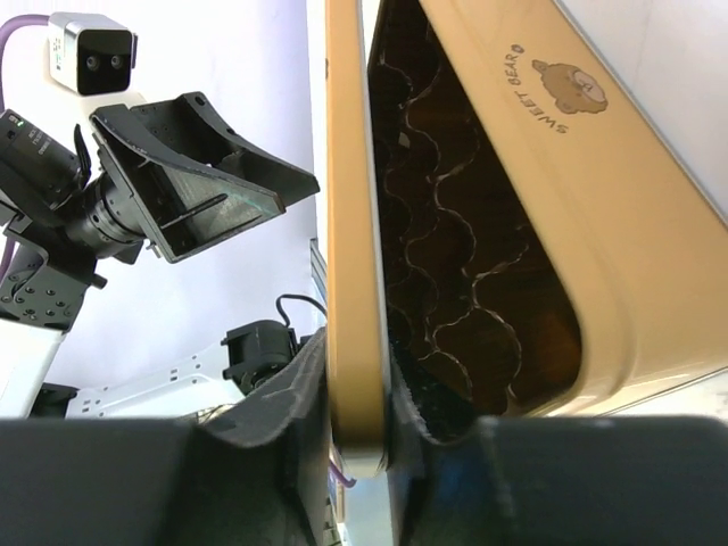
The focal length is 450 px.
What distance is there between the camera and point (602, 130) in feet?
0.452

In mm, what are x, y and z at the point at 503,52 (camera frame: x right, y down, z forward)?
(49, -76, 152)

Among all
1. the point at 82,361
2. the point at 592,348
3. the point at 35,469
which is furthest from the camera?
the point at 82,361

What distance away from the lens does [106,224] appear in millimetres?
321

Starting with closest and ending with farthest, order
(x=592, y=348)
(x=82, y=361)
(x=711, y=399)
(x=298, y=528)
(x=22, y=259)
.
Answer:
(x=298, y=528)
(x=592, y=348)
(x=711, y=399)
(x=22, y=259)
(x=82, y=361)

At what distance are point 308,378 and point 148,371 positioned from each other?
0.864 m

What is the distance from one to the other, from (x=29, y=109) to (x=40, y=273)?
0.435 metres

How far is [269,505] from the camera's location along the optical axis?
0.061 meters

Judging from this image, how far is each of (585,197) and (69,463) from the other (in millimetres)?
125

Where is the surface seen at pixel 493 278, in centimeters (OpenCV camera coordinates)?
(4.9, 0.2, 16.6)

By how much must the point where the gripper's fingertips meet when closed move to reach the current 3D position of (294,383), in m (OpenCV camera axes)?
(-0.013, 0.003, -0.054)

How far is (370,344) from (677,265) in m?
0.083

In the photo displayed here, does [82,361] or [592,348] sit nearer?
[592,348]

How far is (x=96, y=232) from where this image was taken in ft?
1.085

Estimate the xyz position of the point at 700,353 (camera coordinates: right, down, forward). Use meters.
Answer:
(0.090, 0.021, 0.117)

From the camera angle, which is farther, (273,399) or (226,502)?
(273,399)

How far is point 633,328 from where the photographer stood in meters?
0.107

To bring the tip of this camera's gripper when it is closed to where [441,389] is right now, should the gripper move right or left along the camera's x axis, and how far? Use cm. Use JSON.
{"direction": "right", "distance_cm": 1.9}

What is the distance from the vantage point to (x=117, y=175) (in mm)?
277

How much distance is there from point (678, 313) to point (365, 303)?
8.0 centimetres

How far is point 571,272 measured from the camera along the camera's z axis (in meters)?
0.107

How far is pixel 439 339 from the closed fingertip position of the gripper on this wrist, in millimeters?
62

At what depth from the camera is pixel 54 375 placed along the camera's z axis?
0.803 metres

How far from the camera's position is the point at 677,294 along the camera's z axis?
0.112 meters

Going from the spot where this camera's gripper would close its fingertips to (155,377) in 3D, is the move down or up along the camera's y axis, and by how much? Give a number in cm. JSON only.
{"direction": "down", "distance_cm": 9.8}

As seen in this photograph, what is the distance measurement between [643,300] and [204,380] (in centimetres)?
46.6

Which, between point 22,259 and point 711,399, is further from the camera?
point 22,259
